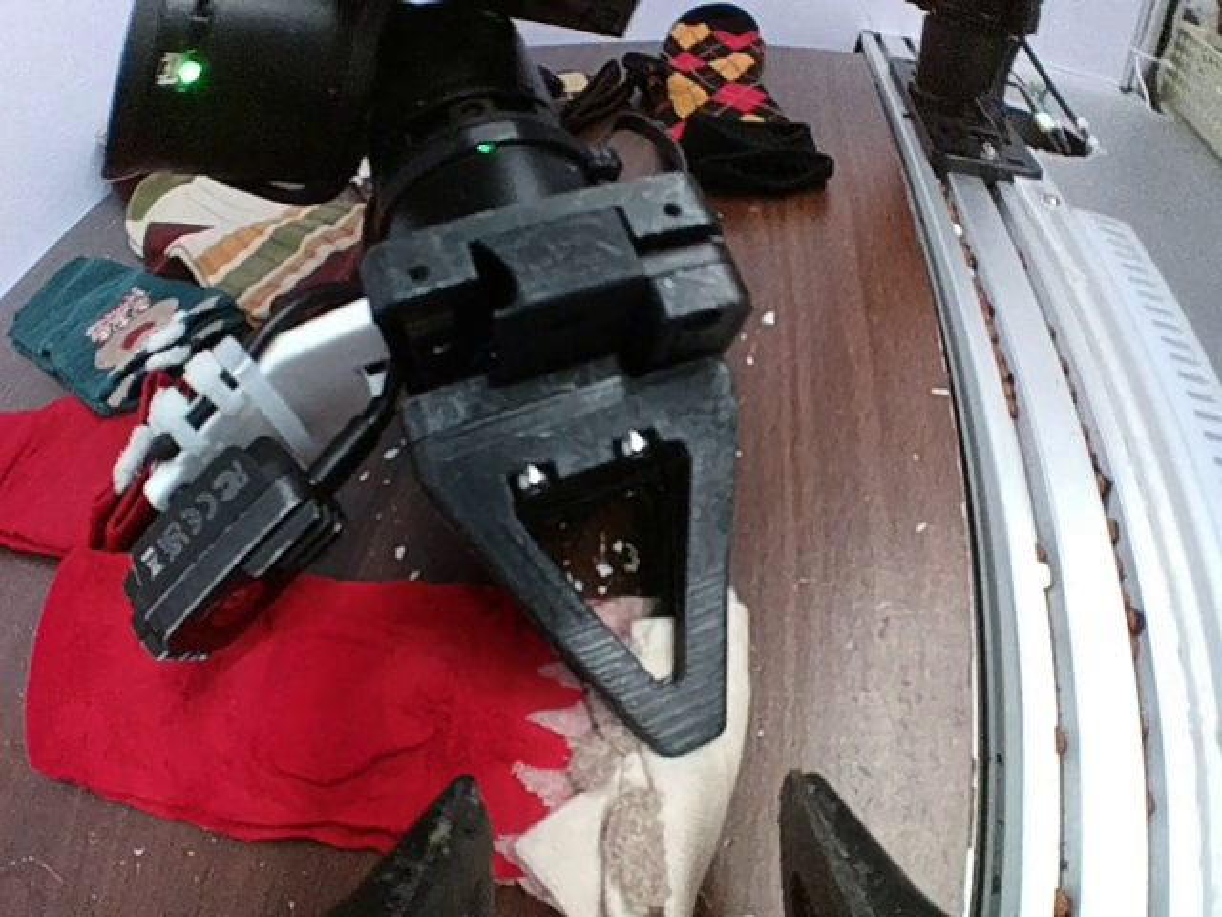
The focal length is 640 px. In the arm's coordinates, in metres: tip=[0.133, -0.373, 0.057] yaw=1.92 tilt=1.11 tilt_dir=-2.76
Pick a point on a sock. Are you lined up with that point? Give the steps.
Sock: pixel (367, 692)
Where the gripper would land, going straight down: (644, 825)
Offset right in the image: about -0.068 m
Offset up in the image: about 0.031 m
Image right, in the arm's axes = (cos(yaw), sin(yaw)) = (cos(1.92), sin(1.92)) = (-0.342, 0.940)
Image up, in the arm's axes = (-sin(yaw), cos(yaw)) = (-0.940, -0.342)
Move = offset right * image right + offset up * image up = -0.068 * (-0.342, 0.940) + 0.031 * (-0.940, -0.342) = (-0.006, -0.075) m
New position = tip + move = (0.133, -0.373) + (-0.006, -0.075) = (0.127, -0.448) m
Length of the move = sqrt((-0.006)^2 + (-0.075)^2) = 0.075 m
Lined up (within 0.02 m)? 0.075 >= 0.02, so no
